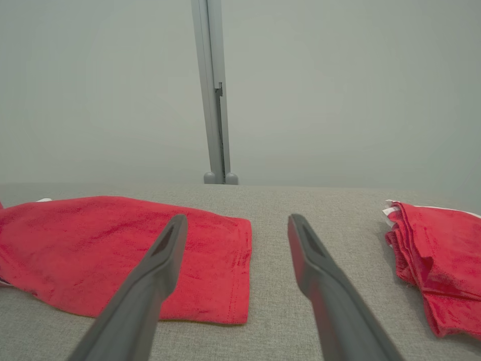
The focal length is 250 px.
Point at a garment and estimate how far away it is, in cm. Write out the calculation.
Location: (61, 248)
Edges: (78, 314), (82, 198)
Span in the image = √((82 - 78)² + (314 - 198)²) = 116 px
True span ≈ 11.8 cm
Distance = focal length · true span / span in the image = 250 · 11.8 / 116 = 25.4 cm
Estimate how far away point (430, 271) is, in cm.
20.5
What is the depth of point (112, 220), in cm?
26.4
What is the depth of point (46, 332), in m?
0.224
